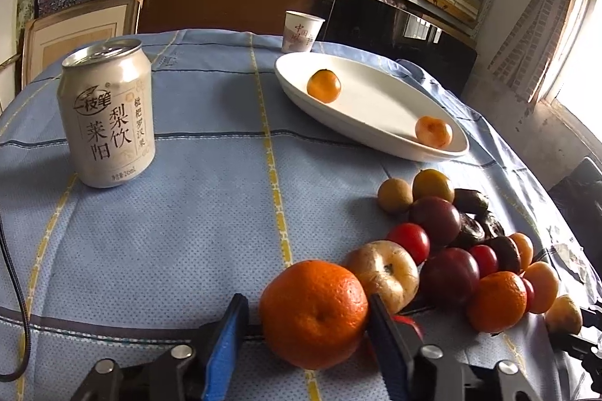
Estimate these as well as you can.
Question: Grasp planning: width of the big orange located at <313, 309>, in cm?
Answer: Around 4.4 centimeters across.

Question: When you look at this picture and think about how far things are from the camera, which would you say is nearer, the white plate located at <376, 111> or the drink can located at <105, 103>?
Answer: The drink can is closest.

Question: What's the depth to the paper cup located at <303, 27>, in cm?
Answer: It's roughly 37.2 centimeters from the lens.

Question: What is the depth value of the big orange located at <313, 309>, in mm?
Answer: Looks like 97 millimeters.

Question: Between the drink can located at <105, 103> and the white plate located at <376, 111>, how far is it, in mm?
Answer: Estimated: 309 millimeters.

